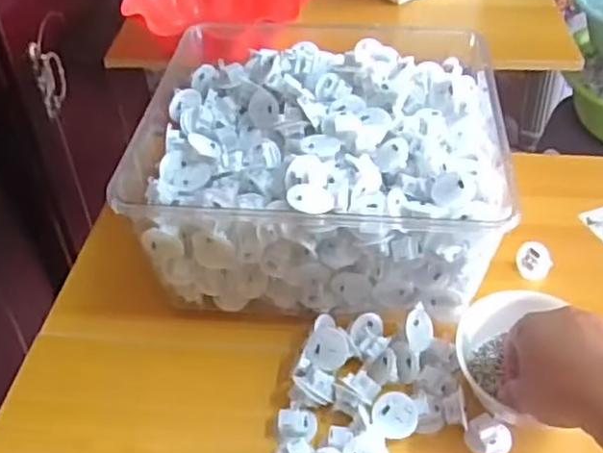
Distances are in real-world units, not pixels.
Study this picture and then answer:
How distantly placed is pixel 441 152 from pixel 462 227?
3.92 inches

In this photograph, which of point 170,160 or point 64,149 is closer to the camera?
point 170,160

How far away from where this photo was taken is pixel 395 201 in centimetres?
51.2

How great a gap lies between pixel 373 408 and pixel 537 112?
107.1cm

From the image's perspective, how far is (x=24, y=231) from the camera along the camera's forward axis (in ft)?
2.664

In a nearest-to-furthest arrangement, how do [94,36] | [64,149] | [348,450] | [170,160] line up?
[348,450] < [170,160] < [64,149] < [94,36]

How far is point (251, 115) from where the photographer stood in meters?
0.615

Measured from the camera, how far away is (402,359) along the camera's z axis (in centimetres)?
53.8

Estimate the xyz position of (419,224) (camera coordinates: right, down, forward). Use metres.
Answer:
(0.087, -0.001, 0.504)

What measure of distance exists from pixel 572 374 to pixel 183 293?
1.041 ft

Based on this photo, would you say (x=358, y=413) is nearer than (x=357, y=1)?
Yes

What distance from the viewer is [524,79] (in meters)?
1.396

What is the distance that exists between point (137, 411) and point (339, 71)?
330 mm

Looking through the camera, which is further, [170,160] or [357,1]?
[357,1]

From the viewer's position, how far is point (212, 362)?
0.571 m

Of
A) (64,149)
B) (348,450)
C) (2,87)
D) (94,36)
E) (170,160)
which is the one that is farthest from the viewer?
(94,36)

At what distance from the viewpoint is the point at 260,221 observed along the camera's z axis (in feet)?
1.652

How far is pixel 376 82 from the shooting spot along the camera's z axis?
1.953ft

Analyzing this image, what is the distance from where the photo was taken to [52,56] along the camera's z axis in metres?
0.775

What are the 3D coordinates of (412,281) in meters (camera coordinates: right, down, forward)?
(0.090, 0.044, 0.554)

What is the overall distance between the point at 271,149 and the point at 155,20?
14.91 inches

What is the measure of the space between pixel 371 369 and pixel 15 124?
0.482 m

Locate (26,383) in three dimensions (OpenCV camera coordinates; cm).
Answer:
(-21.7, 12.4, 54.7)
